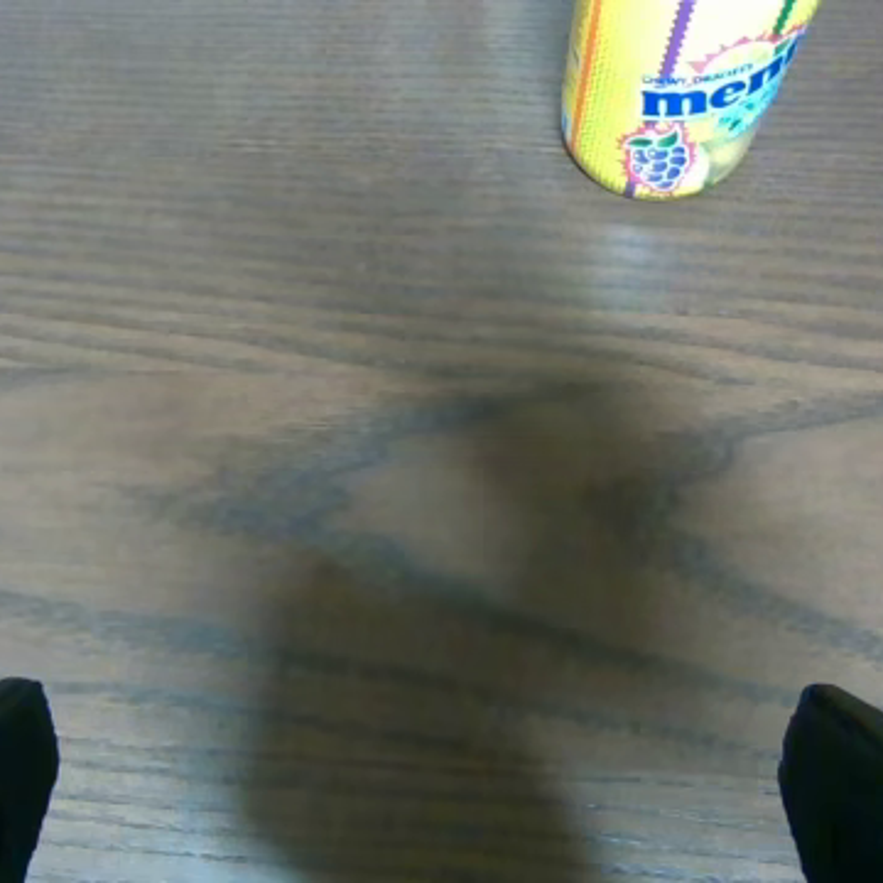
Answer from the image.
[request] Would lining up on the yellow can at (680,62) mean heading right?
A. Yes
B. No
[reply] A.
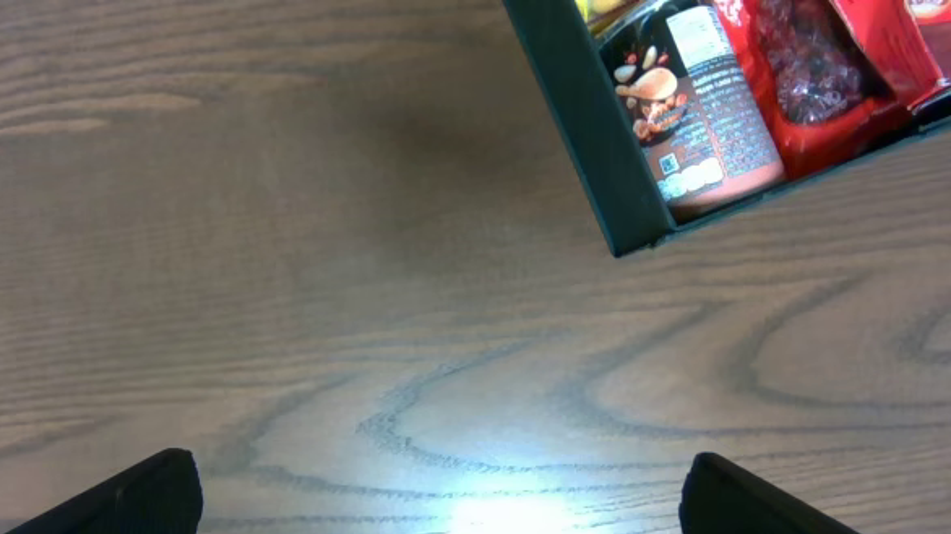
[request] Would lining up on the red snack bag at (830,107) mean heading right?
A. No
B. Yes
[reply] B.
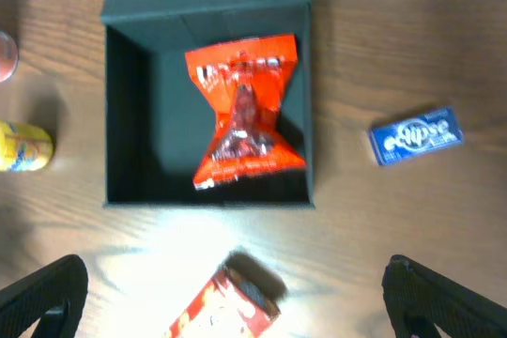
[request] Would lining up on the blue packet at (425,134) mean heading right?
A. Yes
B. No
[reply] A.
